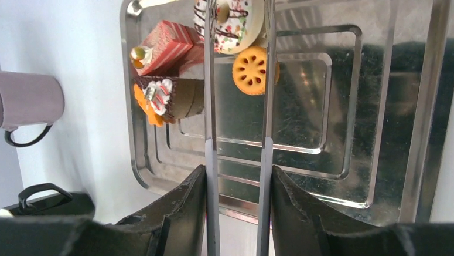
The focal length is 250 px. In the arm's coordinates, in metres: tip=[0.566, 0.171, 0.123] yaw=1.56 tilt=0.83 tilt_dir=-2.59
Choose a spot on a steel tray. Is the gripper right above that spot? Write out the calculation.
Steel tray: pixel (297, 123)
Where the gripper would land: (298, 137)
Error right in the picture ≈ -0.002 m
Error up in the picture ≈ 0.014 m
Picture right, in the arm's axes = (cos(yaw), sin(yaw)) = (cos(1.56), sin(1.56)) = (0.011, 1.000)
Picture up, in the arm's axes = (-sin(yaw), cos(yaw)) = (-1.000, 0.011)
Move = error right × picture right + error up × picture up = -0.002 × (0.011, 1.000) + 0.014 × (-1.000, 0.011) = (-0.014, -0.002) m
New position = tip + move = (0.566, 0.171) + (-0.014, -0.002) = (0.552, 0.169) m
Length of the move = √((-0.014)² + (-0.002)²) = 0.014 m
Lined up (within 0.02 m)? 0.014 < 0.02, so yes
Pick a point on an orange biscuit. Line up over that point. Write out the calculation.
Orange biscuit: pixel (252, 70)
Where the gripper would land: (298, 137)
Error right in the picture ≈ -0.046 m
Error up in the picture ≈ 0.063 m
Picture right, in the arm's axes = (cos(yaw), sin(yaw)) = (cos(1.56), sin(1.56)) = (0.011, 1.000)
Picture up, in the arm's axes = (-sin(yaw), cos(yaw)) = (-1.000, 0.011)
Move = error right × picture right + error up × picture up = -0.046 × (0.011, 1.000) + 0.063 × (-1.000, 0.011) = (-0.064, -0.045) m
New position = tip + move = (0.566, 0.171) + (-0.064, -0.045) = (0.502, 0.126) m
Length of the move = √((-0.064)² + (-0.045)²) = 0.078 m
Lined up already (within 0.02 m)? 0.078 ≥ 0.02, so no
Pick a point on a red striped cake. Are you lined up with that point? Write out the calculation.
Red striped cake: pixel (168, 43)
Where the gripper would land: (298, 137)
Error right in the picture ≈ -0.130 m
Error up in the picture ≈ 0.092 m
Picture right, in the arm's axes = (cos(yaw), sin(yaw)) = (cos(1.56), sin(1.56)) = (0.011, 1.000)
Picture up, in the arm's axes = (-sin(yaw), cos(yaw)) = (-1.000, 0.011)
Move = error right × picture right + error up × picture up = -0.130 × (0.011, 1.000) + 0.092 × (-1.000, 0.011) = (-0.093, -0.129) m
New position = tip + move = (0.566, 0.171) + (-0.093, -0.129) = (0.473, 0.042) m
Length of the move = √((-0.093)² + (-0.129)²) = 0.159 m
Lined up (within 0.02 m)? 0.159 ≥ 0.02, so no
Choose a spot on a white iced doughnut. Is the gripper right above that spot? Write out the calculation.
White iced doughnut: pixel (232, 17)
Where the gripper would land: (298, 137)
Error right in the picture ≈ -0.055 m
Error up in the picture ≈ 0.106 m
Picture right, in the arm's axes = (cos(yaw), sin(yaw)) = (cos(1.56), sin(1.56)) = (0.011, 1.000)
Picture up, in the arm's axes = (-sin(yaw), cos(yaw)) = (-1.000, 0.011)
Move = error right × picture right + error up × picture up = -0.055 × (0.011, 1.000) + 0.106 × (-1.000, 0.011) = (-0.107, -0.054) m
New position = tip + move = (0.566, 0.171) + (-0.107, -0.054) = (0.459, 0.117) m
Length of the move = √((-0.107)² + (-0.054)²) = 0.120 m
Lined up (within 0.02 m)? 0.120 ≥ 0.02, so no
